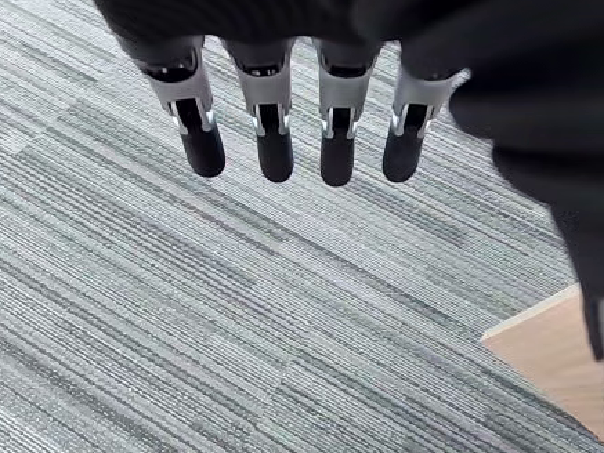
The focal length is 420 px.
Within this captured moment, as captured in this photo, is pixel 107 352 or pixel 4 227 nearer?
pixel 107 352

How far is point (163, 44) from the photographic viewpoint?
0.081 meters

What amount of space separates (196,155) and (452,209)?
51.5 cm

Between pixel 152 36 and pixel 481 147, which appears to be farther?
pixel 481 147

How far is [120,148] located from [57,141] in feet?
0.287

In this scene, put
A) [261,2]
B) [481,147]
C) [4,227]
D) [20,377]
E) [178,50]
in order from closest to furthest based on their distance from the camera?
[261,2]
[178,50]
[20,377]
[4,227]
[481,147]

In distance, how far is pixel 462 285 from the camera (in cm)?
54.5

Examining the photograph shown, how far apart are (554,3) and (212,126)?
0.120 meters

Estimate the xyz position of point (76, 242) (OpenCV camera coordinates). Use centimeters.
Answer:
(-28.3, 2.1, 54.9)

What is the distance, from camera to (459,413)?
47.0cm

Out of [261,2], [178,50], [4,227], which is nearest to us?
[261,2]

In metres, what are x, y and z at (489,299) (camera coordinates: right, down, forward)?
(0.249, 0.096, 0.538)

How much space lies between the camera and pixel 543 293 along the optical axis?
0.544 m

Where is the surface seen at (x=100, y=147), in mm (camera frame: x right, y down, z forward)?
(-284, -111, 621)

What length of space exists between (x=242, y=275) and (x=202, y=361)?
11.4 cm

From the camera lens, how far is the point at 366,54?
120 mm

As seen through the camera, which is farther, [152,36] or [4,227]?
[4,227]

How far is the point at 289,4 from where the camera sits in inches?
2.46

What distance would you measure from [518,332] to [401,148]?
330mm

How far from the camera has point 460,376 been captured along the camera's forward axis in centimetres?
49.0

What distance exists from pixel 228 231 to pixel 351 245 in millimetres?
167

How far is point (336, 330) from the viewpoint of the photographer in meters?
0.511

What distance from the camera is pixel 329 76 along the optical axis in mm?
133
